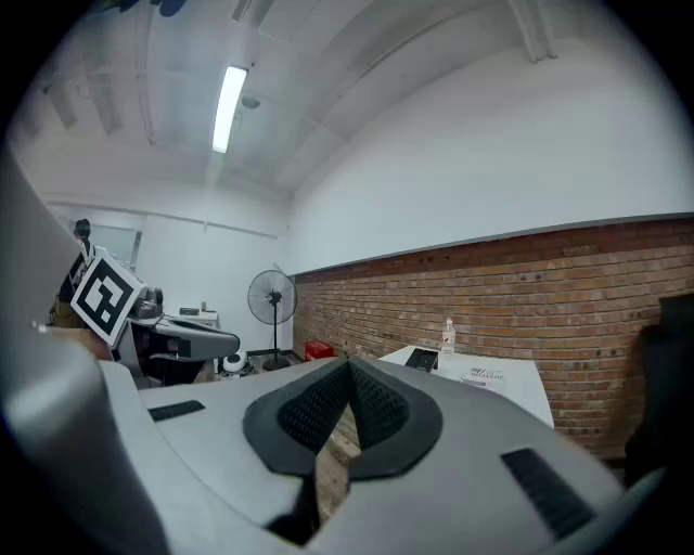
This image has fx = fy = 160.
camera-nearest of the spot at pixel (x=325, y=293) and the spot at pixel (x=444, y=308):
The spot at pixel (x=444, y=308)
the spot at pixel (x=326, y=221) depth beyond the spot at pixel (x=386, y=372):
1.87m
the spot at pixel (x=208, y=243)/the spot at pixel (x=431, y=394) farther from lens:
The spot at pixel (x=208, y=243)
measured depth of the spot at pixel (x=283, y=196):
3.06m
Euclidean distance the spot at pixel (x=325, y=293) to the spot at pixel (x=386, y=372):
2.02m
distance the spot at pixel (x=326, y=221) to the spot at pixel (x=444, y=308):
1.59m
